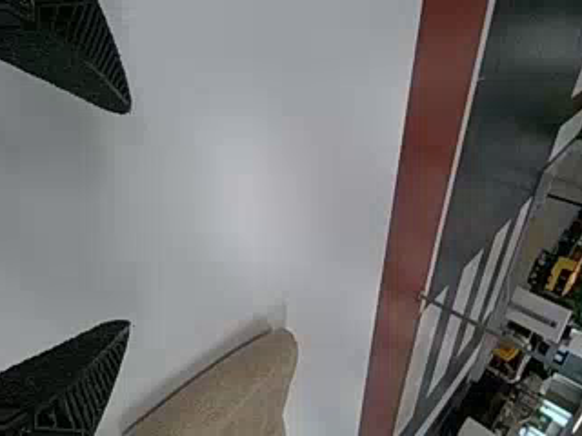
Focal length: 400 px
Along the camera's viewing axis, pixel (361, 389) is 0.7 metres out.
From the camera, pixel (466, 326) is more distant than pixel (375, 400) by 1.7 metres.
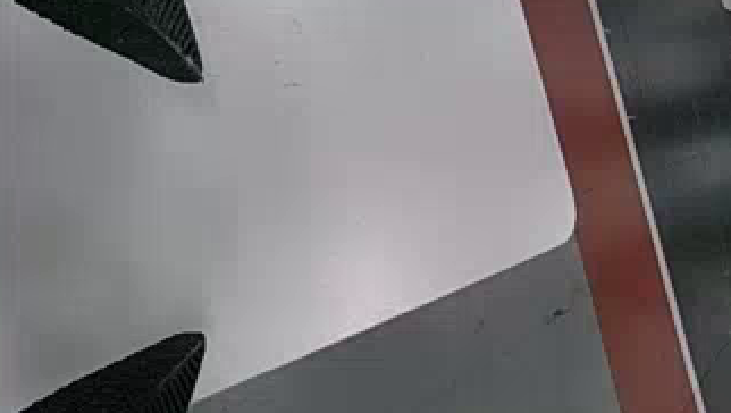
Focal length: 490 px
Along the camera's viewing axis, pixel (702, 309) is 2.8 metres out.
From the camera, pixel (654, 348) is more distant than pixel (468, 89) by 2.0 metres.
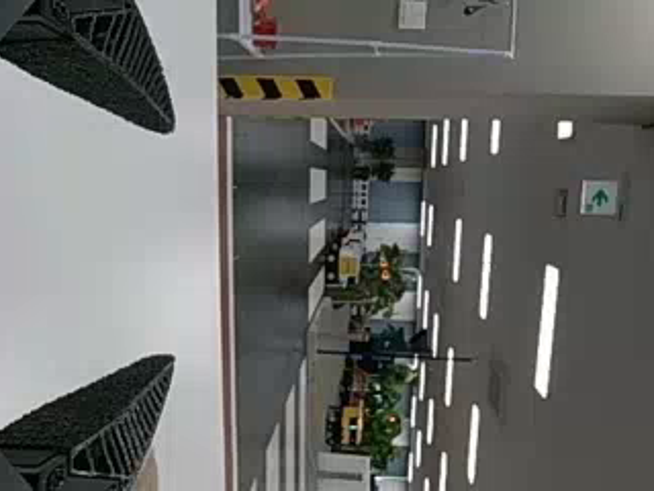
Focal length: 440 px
Along the camera's viewing axis, pixel (442, 252) is 7.2 metres out.
